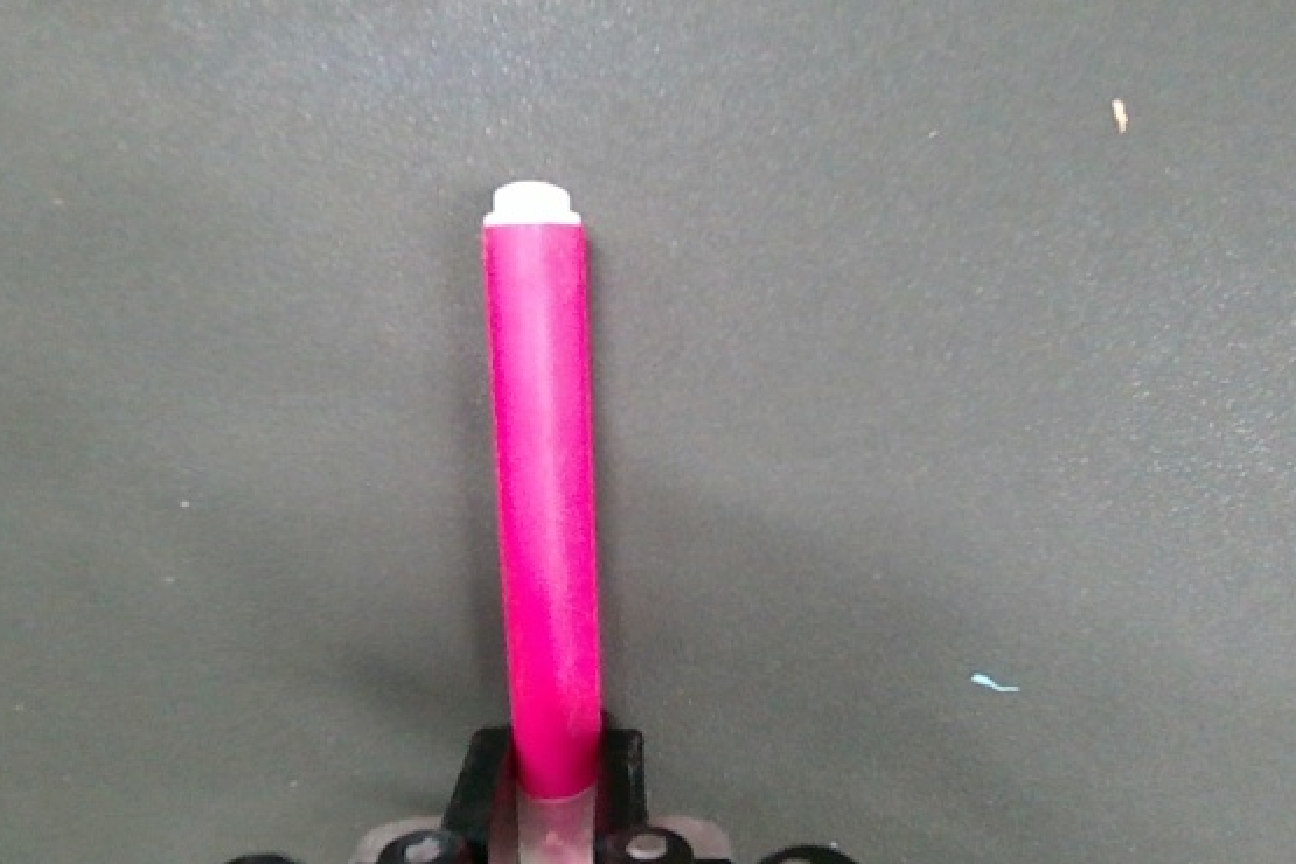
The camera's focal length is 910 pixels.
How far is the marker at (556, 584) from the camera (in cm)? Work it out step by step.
Actual span ≈ 1.4 cm
Opposite edges: (503, 586), (597, 583)
Span in the image = √((597 − 503)² + (586 − 583)²) = 94 px
Distance from the camera = focal length × actual span ÷ span in the image = 910 × 1.4 ÷ 94 = 13.6 cm
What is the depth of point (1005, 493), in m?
0.154
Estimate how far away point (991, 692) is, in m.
0.160
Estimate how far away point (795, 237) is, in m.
0.147
